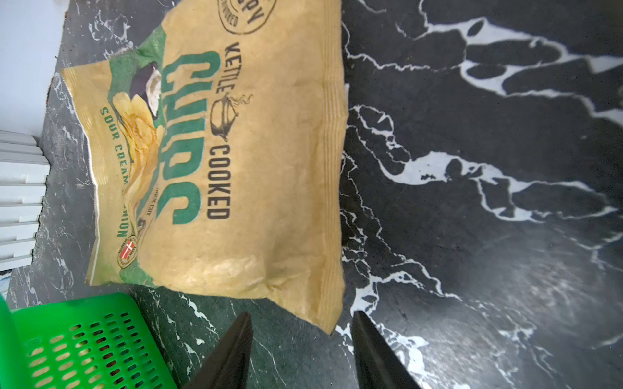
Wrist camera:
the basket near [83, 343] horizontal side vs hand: left
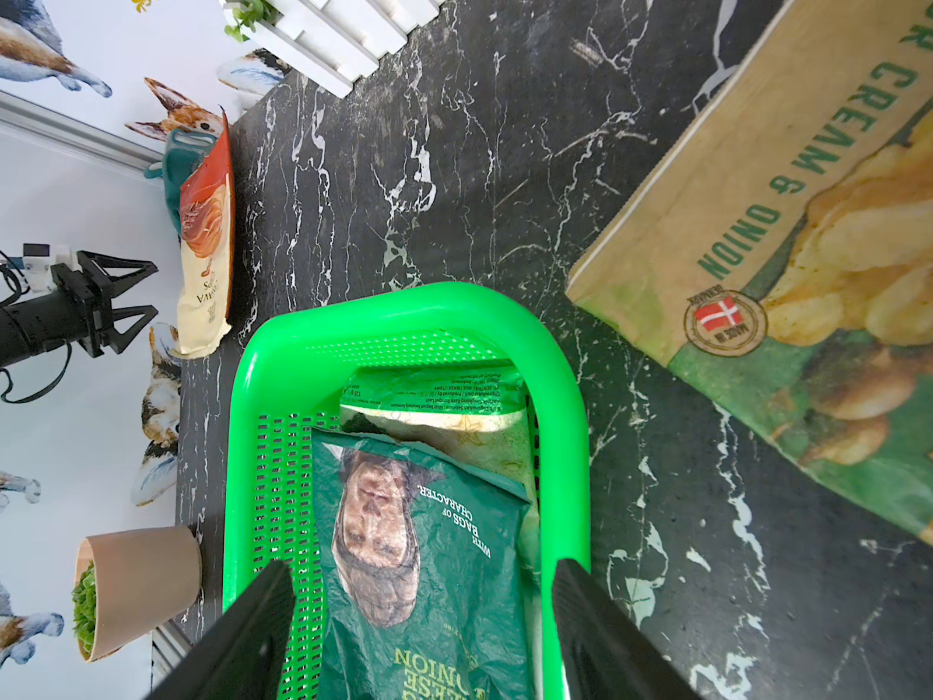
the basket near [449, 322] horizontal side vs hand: right
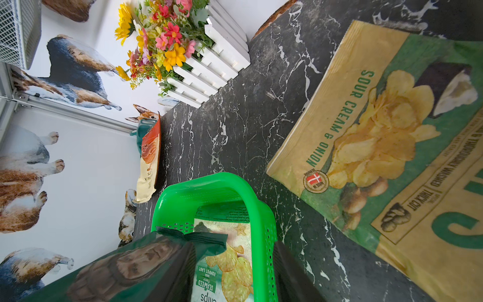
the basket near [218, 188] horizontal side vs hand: left
